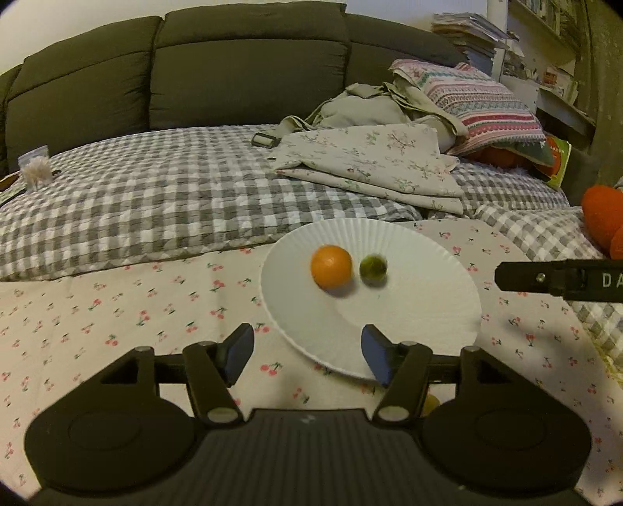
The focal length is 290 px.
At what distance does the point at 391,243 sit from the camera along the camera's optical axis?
332 millimetres

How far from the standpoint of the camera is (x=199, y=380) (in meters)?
0.074

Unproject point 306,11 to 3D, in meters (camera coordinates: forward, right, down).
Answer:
(0.651, -0.005, -0.775)

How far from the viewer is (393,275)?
315mm

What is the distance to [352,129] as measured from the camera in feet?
1.747

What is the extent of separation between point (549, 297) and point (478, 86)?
55.5cm

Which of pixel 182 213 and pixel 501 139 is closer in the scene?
pixel 182 213

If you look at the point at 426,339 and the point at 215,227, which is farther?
the point at 215,227

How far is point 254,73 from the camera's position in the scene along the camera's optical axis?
67.8 centimetres

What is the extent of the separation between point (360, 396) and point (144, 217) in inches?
12.43

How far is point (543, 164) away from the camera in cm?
54.9

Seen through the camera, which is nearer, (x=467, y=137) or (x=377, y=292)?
(x=377, y=292)

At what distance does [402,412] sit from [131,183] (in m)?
0.425

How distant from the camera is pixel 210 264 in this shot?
1.042ft

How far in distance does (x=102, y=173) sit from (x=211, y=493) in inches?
20.69

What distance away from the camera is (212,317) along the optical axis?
10.41 inches

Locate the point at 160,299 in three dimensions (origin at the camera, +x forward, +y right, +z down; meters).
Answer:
(0.277, -0.156, 0.041)
